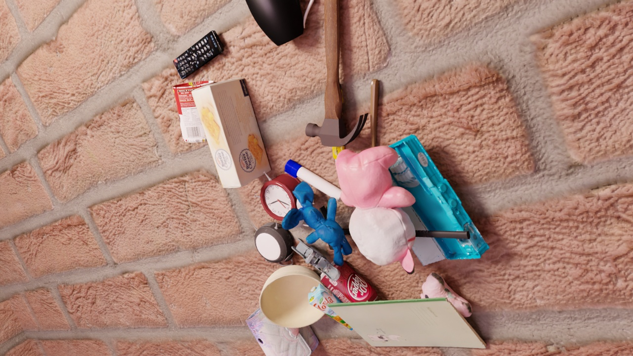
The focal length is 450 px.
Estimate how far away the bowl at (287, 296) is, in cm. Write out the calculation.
Opposite edges: (263, 313), (324, 313)
True size across the view ≈ 13.5 cm
Size in the image = 324 - 263 = 61 px
Depth = focal length × true size / size in the image = 450 × 13.5 / 61 = 99.6 cm
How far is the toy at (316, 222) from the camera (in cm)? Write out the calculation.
Opposite edges: (290, 209), (351, 252)
True size across the view ≈ 14.3 cm
Size in the image = √((351 - 290)² + (252 - 209)²) = 75 px
Depth = focal length × true size / size in the image = 450 × 14.3 / 75 = 85.8 cm
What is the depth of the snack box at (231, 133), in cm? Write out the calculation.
Opposite edges: (217, 83), (248, 183)
True size across the view ≈ 21.5 cm
Size in the image = √((248 - 217)² + (183 - 83)²) = 105 px
Depth = focal length × true size / size in the image = 450 × 21.5 / 105 = 92.1 cm
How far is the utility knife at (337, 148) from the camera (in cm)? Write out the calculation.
Opposite edges: (339, 83), (339, 152)
True size across the view ≈ 12.8 cm
Size in the image = 152 - 83 = 69 px
Depth = focal length × true size / size in the image = 450 × 12.8 / 69 = 83.5 cm
